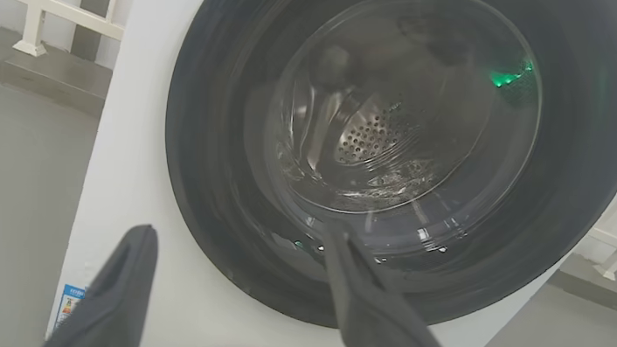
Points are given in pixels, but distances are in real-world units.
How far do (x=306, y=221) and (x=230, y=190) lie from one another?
0.115 m

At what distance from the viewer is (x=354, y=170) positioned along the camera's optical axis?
0.538 meters

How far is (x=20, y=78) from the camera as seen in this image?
110.8 centimetres

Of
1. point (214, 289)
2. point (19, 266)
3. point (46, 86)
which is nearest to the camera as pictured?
point (214, 289)

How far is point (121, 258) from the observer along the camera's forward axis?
3.40 inches

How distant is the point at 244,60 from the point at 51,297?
506 millimetres

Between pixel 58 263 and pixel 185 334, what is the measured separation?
29.7 centimetres

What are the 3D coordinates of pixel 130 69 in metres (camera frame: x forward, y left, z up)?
(0.397, 0.170, 0.100)

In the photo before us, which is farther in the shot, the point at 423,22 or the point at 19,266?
the point at 19,266

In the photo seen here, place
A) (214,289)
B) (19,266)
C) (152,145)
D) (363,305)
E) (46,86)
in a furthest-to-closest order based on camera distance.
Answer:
(46,86), (19,266), (214,289), (152,145), (363,305)

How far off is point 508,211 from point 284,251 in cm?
26.3

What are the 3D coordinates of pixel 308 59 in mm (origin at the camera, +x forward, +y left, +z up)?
(445, 1, 115)

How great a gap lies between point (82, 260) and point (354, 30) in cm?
40.3

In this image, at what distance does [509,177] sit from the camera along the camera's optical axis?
1.724 ft

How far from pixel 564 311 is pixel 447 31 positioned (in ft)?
4.677

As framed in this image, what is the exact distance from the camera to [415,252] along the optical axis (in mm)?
553

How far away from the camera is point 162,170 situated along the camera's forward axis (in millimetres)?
446

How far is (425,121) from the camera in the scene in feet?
1.699

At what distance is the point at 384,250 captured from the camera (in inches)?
21.88

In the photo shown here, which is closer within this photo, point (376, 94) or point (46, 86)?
point (376, 94)

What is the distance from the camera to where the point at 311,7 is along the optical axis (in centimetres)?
39.7

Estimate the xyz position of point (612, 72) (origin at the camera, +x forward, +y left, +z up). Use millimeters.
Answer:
(441, -287, 95)

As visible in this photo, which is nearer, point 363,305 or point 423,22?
point 363,305
